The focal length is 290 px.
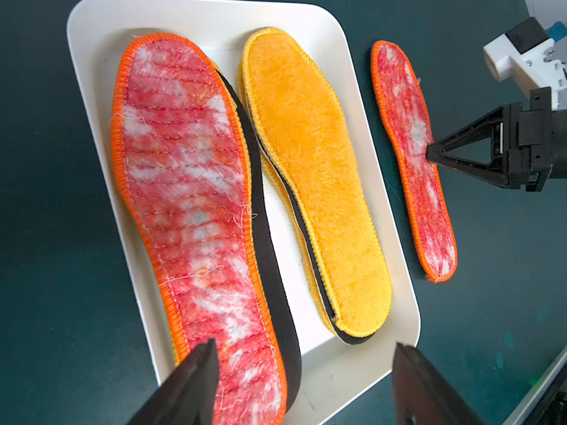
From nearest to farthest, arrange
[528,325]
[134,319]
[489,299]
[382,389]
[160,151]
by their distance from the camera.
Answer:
[160,151] < [134,319] < [382,389] < [489,299] < [528,325]

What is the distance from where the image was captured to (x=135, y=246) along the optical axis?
16.2cm

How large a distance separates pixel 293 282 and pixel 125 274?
11.4 centimetres

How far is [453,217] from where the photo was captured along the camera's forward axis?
0.311 metres

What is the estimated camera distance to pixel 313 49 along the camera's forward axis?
23.2 centimetres

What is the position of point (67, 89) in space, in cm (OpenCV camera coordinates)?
(-13.1, -7.1, 18.7)

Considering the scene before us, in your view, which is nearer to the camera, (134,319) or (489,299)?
(134,319)

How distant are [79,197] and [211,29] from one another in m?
0.134

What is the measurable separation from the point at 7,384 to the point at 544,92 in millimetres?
401

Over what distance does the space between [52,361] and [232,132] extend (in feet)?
0.513

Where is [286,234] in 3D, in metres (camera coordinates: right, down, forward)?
(0.003, 0.015, 0.227)

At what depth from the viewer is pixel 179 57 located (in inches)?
7.07

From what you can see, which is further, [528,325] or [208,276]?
[528,325]

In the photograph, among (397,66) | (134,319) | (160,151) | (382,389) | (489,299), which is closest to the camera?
(160,151)

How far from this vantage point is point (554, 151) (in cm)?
21.2

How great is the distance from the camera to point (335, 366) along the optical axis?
0.754ft

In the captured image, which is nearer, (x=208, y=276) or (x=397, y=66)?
(x=208, y=276)

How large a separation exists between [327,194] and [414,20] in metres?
0.247

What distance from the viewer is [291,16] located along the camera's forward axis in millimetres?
217

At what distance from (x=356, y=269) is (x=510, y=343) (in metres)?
0.261

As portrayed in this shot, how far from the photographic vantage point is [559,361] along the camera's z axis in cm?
36.6

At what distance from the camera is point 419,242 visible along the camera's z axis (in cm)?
27.7

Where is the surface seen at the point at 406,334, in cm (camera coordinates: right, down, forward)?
(10.2, 9.4, 23.7)
